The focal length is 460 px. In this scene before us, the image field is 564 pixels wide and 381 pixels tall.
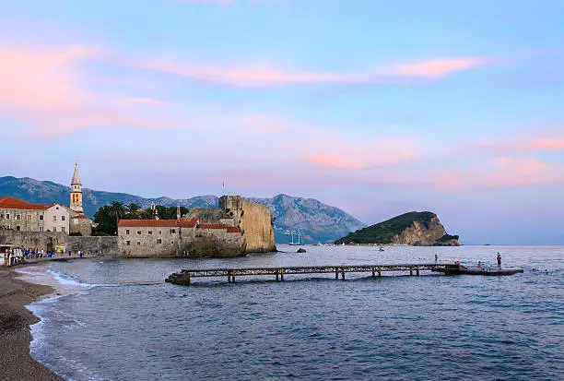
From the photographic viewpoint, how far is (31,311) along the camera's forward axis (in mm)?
34125

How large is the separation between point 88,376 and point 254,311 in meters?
21.1

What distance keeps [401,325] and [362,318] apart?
11.7 feet

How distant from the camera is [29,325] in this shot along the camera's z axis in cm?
2881

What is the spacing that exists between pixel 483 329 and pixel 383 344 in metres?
9.07

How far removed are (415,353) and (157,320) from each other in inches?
745

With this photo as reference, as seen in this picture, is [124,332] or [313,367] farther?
[124,332]

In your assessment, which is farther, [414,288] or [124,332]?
[414,288]

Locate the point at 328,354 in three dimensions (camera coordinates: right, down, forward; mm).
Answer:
(2573, 9069, 25594)

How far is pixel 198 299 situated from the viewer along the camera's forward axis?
155 ft

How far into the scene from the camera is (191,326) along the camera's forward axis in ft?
109

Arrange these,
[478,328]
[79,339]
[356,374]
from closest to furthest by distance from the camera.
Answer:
[356,374], [79,339], [478,328]

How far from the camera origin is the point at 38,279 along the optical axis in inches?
2124

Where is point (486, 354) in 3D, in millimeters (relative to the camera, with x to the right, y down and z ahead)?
(11292, 9074, 25609)

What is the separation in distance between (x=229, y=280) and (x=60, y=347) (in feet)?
128

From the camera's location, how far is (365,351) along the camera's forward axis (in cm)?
2627

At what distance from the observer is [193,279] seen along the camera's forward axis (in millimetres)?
65750

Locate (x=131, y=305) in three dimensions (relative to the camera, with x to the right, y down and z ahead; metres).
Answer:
(-13.21, 10.10, 40.59)

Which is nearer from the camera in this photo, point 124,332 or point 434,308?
point 124,332

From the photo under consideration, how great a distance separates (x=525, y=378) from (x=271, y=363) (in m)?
12.1

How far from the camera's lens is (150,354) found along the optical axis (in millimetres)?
24734

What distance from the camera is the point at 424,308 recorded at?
4178 centimetres

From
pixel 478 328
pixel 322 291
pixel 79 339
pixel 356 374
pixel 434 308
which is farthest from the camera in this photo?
pixel 322 291
